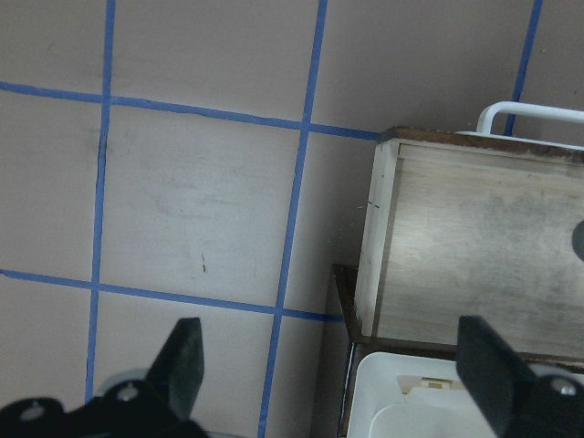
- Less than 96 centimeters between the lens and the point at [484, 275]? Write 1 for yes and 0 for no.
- 1
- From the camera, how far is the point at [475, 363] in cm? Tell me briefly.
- 12.9 centimeters from the camera.
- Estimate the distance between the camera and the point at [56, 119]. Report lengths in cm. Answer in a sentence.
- The point at [56, 119] sits about 51.0 centimeters away.
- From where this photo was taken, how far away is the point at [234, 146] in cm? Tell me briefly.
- Close to 51.3 centimeters.
